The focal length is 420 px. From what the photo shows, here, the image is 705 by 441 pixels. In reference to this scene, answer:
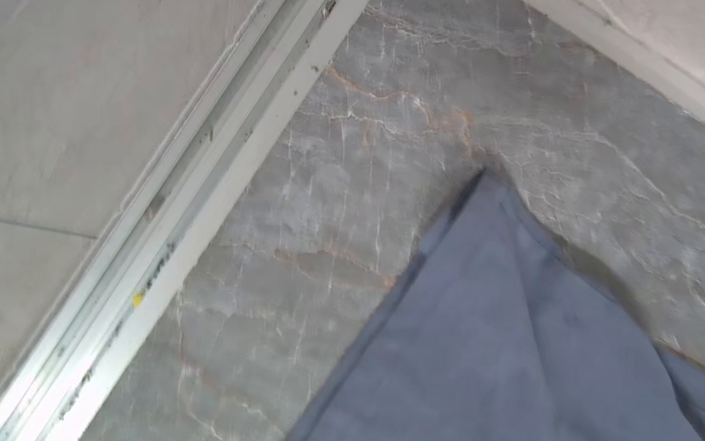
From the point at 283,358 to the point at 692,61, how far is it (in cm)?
28.9

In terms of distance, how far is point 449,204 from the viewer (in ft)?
0.803

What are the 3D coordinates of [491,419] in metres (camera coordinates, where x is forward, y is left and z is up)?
(0.220, -0.078, -0.104)

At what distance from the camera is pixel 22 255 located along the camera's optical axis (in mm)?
253

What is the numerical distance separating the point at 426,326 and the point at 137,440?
6.91 inches

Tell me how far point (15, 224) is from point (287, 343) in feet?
0.494

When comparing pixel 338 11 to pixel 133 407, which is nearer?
pixel 133 407

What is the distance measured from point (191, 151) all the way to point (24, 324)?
0.450 ft

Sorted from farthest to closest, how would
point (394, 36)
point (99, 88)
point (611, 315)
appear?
point (394, 36) → point (99, 88) → point (611, 315)

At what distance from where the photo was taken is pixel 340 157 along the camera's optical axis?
25.8 centimetres

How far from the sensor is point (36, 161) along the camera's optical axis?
0.234m

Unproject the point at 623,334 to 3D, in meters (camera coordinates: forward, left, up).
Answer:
(0.219, -0.154, -0.060)

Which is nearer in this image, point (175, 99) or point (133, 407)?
point (133, 407)

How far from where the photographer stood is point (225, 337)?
0.812ft

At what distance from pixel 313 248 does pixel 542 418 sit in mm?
158

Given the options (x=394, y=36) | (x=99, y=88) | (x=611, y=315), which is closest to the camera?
(x=611, y=315)

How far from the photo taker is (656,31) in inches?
9.50

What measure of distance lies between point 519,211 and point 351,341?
0.120 meters

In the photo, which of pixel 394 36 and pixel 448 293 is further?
pixel 394 36

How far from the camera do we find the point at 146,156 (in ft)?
0.941

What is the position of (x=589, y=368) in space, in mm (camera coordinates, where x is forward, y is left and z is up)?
(218, -134, -78)

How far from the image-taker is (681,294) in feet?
0.720

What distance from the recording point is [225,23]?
29.2 centimetres
